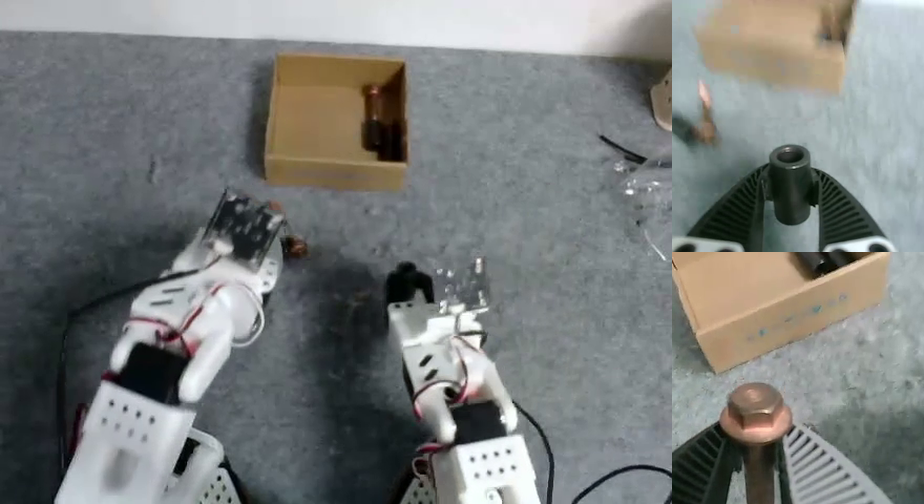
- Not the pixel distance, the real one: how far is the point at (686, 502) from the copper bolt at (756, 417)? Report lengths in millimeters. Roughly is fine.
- ~33 millimeters
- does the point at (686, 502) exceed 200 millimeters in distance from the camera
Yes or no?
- no
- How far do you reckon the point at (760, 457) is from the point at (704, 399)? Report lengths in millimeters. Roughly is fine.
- ~184 millimeters
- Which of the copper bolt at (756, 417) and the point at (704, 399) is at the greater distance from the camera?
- the point at (704, 399)
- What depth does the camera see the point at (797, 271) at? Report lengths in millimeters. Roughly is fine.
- ~347 millimeters
